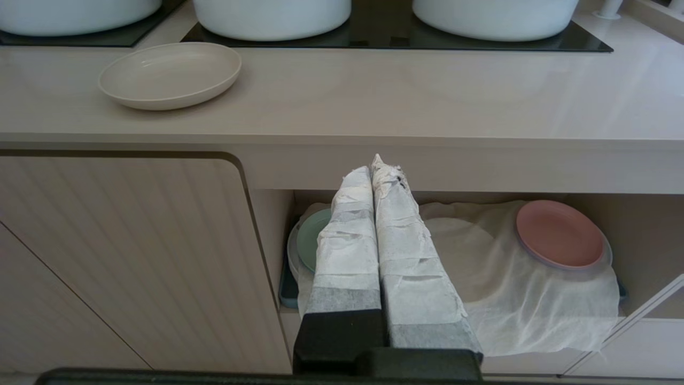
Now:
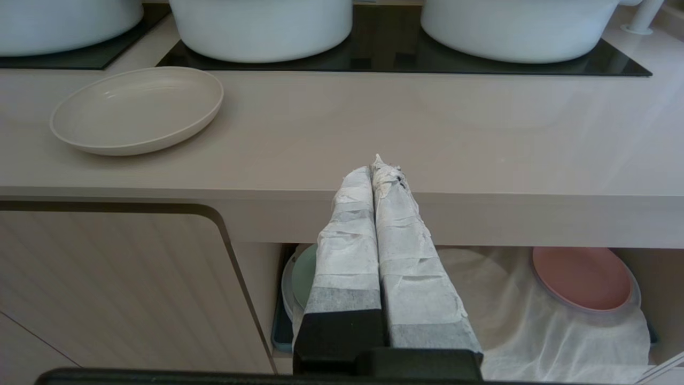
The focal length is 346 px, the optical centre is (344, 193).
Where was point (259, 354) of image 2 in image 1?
[268, 304]
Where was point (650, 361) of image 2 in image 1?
[619, 313]
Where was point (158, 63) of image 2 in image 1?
[180, 41]
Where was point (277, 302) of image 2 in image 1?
[284, 261]
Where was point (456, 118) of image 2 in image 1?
[441, 84]
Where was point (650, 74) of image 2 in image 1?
[611, 50]
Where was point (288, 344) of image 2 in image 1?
[294, 301]
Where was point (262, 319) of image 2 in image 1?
[272, 272]
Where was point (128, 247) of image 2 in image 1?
[161, 192]
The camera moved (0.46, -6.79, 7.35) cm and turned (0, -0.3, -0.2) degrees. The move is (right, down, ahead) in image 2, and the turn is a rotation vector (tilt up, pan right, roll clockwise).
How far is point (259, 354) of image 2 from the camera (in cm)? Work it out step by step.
In image 1: (268, 304)
Lens distortion: small
Corrected for the turn = (268, 304) rotated by (0, 0.3, 0.2) degrees = (270, 304)
Shift in y = 304 - 354 = -50 px
Pixels from centre = 304 - 193 = 111 px
Depth = (focal length · move down - pixels from centre · move ahead) / shift = (346 · (-6.79) - 111 · 7.35) / (-50) = (-2349.34 - 815.85) / (-50) = -3165.19 / (-50) = 63.3 cm
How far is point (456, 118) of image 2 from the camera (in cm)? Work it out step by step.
In image 1: (441, 84)
Lens distortion: small
Corrected for the turn = (441, 84) rotated by (0, 0.3, 0.2) degrees = (443, 84)
Shift in y = 84 - 118 = -34 px
Pixels from centre = 84 - 193 = -109 px
Depth = (focal length · move down - pixels from centre · move ahead) / shift = (346 · (-6.79) - (-109) · 7.35) / (-34) = (-2349.34 - (-801.15)) / (-34) = -1548.19 / (-34) = 45.5 cm
